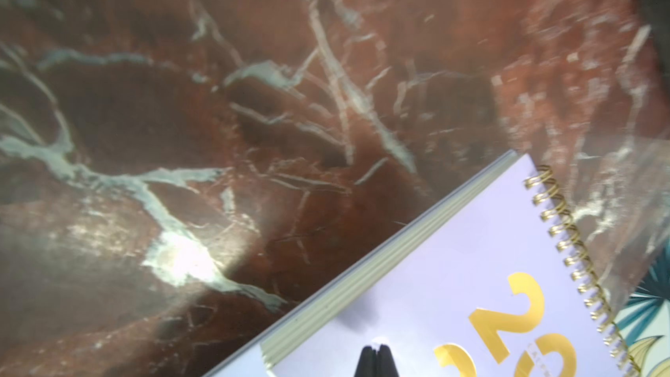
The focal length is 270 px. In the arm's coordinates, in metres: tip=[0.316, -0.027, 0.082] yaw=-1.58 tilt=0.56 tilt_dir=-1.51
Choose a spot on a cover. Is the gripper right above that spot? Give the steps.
Cover: at (468, 298)
Spot straight below the gripper: (312, 259)
Gap right in the picture ≈ 0.041 m
Gap up in the picture ≈ 0.009 m, ignoring height (the point only appears below the landing spot because of the viewpoint)
Picture right, in the arm's axes = (cos(yaw), sin(yaw)) = (cos(-1.58), sin(-1.58)) = (-0.009, -1.000)
Picture up, in the arm's axes = (-sin(yaw), cos(yaw)) = (1.000, -0.009)
Move = gap right * picture right + gap up * picture up = 0.041 * (-0.009, -1.000) + 0.009 * (1.000, -0.009) = (0.009, -0.041) m
Goal = tip + move = (0.316, -0.027) + (0.009, -0.041) = (0.325, -0.068) m
Distance to move = sqrt(0.009^2 + (-0.041)^2) = 0.042 m
Lined up (within 0.02 m)? 0.042 >= 0.02, so no
